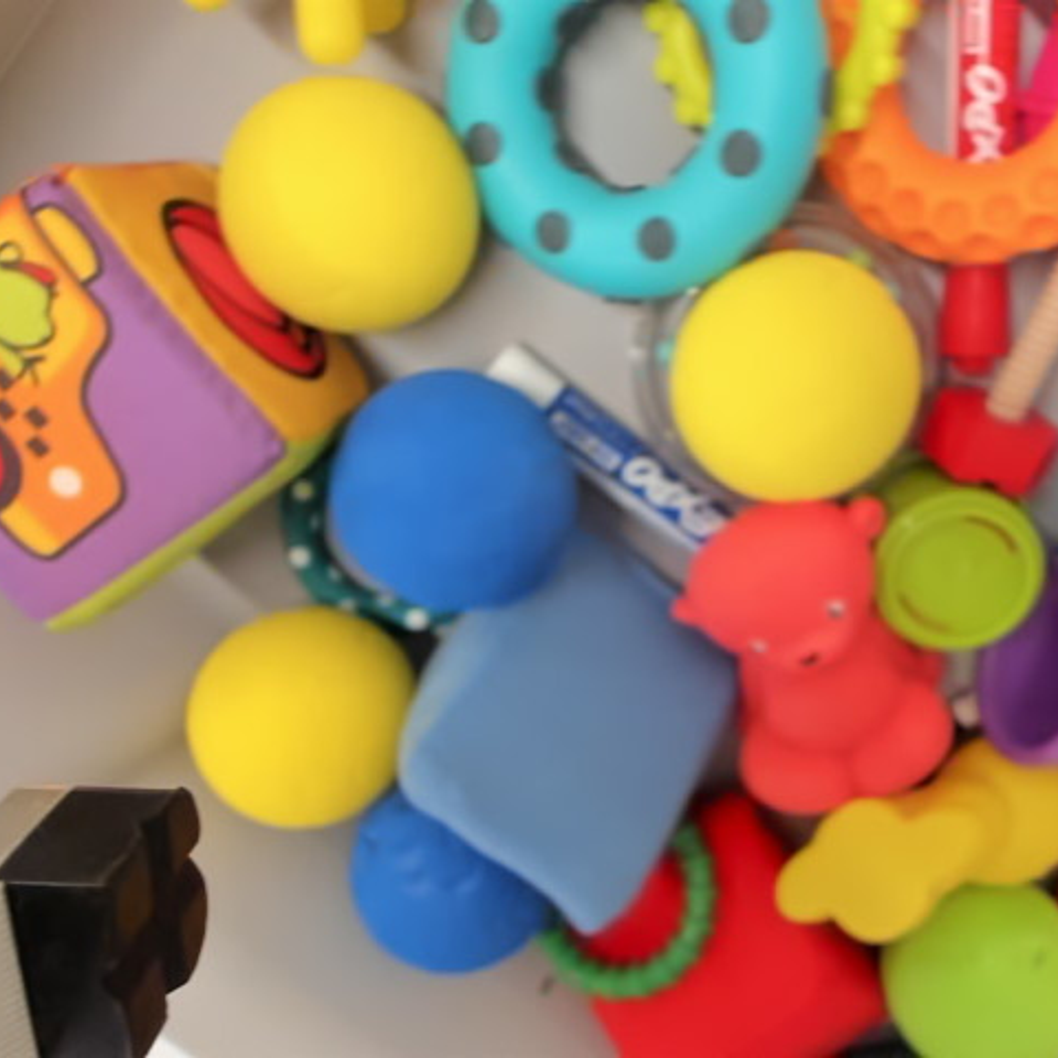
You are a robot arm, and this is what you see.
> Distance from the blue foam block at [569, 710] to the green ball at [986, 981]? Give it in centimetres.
14.1 centimeters
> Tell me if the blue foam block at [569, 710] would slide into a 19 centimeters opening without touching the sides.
Yes
